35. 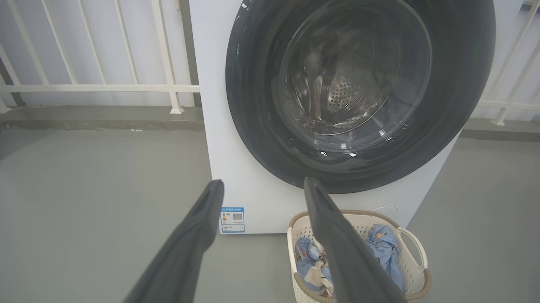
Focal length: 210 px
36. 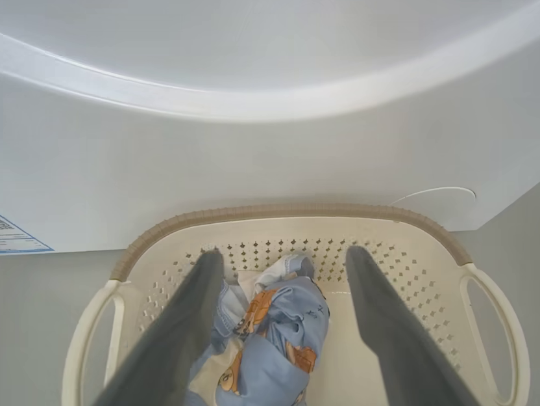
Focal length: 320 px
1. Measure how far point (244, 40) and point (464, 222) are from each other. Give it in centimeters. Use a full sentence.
The straight-line distance between point (244, 40) and point (464, 222) is 34.6 cm.
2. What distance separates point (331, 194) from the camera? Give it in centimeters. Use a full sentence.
Measured from the camera, point (331, 194) is 28.9 cm away.
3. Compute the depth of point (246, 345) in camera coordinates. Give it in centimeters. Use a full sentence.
As far as I can tell, point (246, 345) is 25.0 cm from the camera.
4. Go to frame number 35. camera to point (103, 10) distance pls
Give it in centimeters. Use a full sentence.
Point (103, 10) appears at a camera distance of 88.0 cm.
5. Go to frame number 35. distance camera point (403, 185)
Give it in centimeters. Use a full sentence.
Seen from the camera, point (403, 185) lies at a depth of 53.7 cm.
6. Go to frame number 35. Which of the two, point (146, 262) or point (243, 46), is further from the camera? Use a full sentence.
For point (146, 262) versus point (243, 46), the deeper object is point (146, 262).
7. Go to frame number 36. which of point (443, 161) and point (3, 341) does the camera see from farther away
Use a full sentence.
Looking at point (443, 161) and point (3, 341), the one further back is point (3, 341).
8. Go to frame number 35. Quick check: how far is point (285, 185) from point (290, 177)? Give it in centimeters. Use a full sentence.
The segment joining point (285, 185) and point (290, 177) has a length of 6.1 cm.
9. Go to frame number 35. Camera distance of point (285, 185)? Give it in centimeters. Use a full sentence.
From the lens, point (285, 185) is about 51.3 cm away.
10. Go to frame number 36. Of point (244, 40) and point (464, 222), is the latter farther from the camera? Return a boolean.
true
